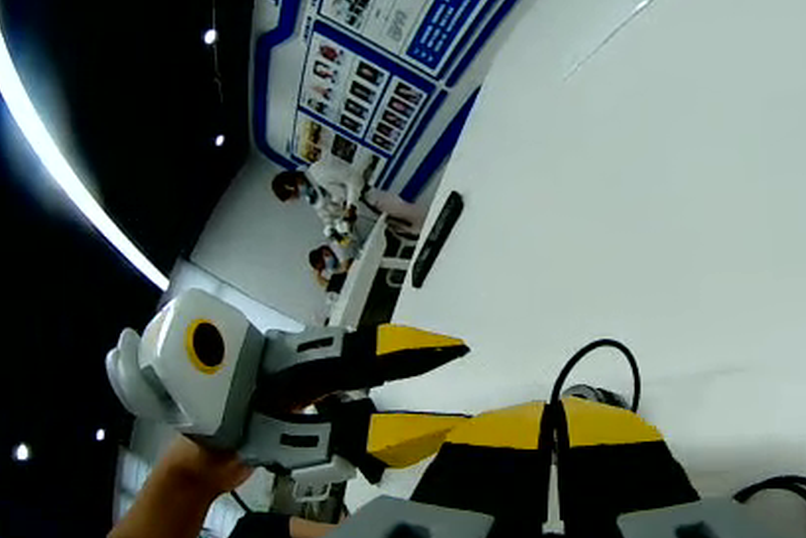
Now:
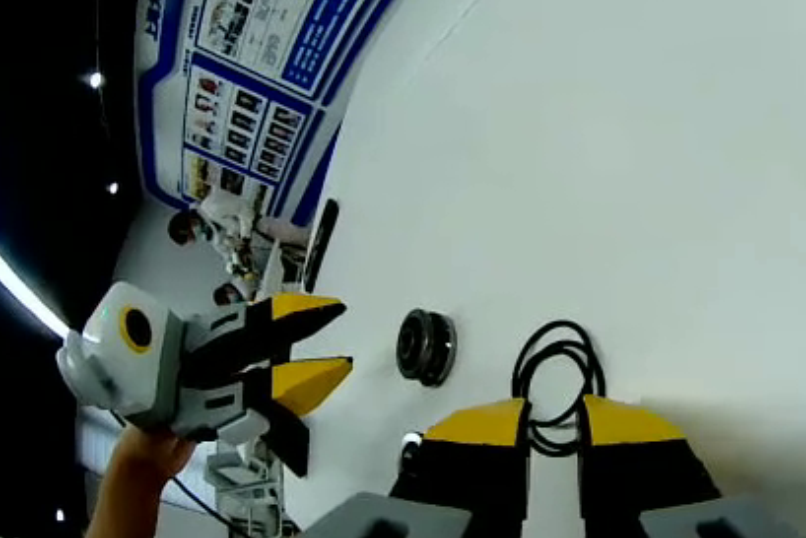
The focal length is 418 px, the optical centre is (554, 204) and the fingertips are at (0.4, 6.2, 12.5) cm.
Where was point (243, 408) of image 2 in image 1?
[327, 455]
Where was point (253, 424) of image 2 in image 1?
[336, 471]
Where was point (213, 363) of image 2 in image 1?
[297, 388]
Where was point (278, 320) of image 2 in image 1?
[384, 355]
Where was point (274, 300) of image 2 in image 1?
[381, 329]
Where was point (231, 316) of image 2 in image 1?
[325, 340]
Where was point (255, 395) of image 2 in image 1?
[344, 441]
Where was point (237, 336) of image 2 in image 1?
[330, 363]
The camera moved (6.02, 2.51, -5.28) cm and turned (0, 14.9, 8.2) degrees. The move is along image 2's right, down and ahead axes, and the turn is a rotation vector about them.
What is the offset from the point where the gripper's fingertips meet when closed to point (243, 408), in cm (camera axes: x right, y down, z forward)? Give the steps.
Match in image 1: (327, 455)
Lens distortion: too large to triangulate
Depth by eye ≈ 15.8 cm
Right of the camera ≈ -16.7 cm
Down from the camera ≈ 11.0 cm
From the fingertips = (right, down, depth) - fingertips = (-16.7, 11.0, 15.8) - (0.4, 6.2, 12.5) = (-17.1, 4.8, 3.3) cm
Between the fingers? no
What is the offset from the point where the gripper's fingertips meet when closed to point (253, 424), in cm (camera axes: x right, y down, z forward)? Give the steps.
Match in image 1: (336, 471)
Lens distortion: too large to triangulate
Depth by eye ≈ 16.0 cm
Right of the camera ≈ -16.4 cm
Down from the camera ≈ 12.0 cm
From the fingertips = (right, down, depth) - fingertips = (-16.4, 12.0, 16.0) - (0.4, 6.2, 12.5) = (-16.8, 5.8, 3.5) cm
Between the fingers? no
